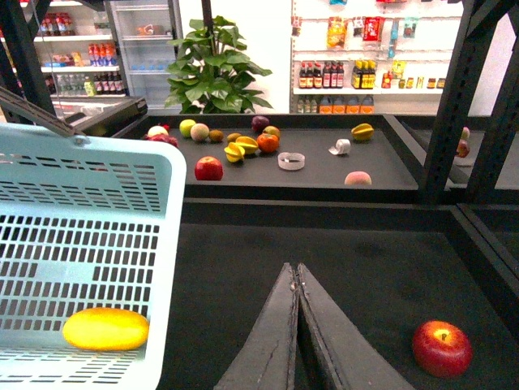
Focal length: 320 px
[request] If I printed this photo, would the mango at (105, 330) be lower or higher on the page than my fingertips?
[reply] lower
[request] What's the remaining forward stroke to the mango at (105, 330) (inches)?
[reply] approximately 8.2in
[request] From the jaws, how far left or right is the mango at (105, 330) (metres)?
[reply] left by 0.217m
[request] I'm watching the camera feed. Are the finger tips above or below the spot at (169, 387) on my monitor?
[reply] above
